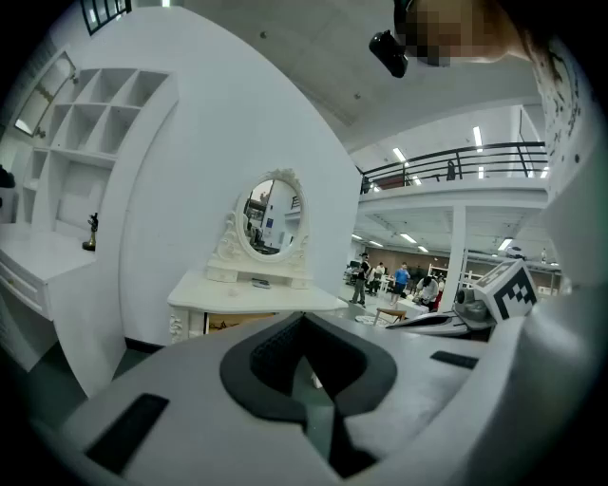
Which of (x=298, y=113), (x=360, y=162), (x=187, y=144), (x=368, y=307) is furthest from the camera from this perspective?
(x=360, y=162)

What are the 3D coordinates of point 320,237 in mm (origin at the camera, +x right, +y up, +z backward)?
(161, 49, -1285)

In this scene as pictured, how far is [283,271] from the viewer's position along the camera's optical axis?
41.55 inches

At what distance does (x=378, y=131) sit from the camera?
3679 mm

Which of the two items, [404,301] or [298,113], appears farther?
[404,301]

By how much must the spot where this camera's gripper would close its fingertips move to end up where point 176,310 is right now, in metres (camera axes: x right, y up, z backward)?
(-0.502, -0.212, -0.313)

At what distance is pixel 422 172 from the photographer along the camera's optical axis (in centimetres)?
279.4

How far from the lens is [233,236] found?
2.869ft

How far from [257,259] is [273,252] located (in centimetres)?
13.8

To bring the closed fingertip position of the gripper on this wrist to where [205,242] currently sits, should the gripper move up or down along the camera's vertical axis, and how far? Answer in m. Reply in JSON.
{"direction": "up", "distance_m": 0.058}

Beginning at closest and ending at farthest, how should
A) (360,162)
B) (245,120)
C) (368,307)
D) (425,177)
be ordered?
(245,120) → (425,177) → (368,307) → (360,162)

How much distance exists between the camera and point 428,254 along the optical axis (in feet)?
17.235

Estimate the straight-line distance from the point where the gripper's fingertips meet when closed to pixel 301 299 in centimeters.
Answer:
76.8

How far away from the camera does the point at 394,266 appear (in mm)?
5661

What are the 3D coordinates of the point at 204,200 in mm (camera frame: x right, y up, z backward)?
(-627, 273, -796)

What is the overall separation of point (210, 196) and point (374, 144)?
5.811 metres

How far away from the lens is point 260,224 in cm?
99.9

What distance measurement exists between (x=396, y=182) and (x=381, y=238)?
262.5 cm

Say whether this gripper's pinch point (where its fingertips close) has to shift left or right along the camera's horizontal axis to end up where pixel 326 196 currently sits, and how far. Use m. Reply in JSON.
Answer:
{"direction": "right", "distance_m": 0.209}

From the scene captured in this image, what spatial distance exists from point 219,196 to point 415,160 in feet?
14.550

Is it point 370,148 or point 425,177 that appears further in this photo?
point 370,148

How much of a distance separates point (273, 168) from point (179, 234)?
2.610 feet

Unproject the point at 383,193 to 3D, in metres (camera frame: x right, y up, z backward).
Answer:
(2.093, 1.307, -3.343)

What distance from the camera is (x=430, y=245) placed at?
500.6cm

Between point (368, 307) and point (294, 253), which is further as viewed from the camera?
point (368, 307)

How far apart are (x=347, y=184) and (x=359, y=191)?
21.5 centimetres

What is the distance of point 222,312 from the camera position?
49.6cm
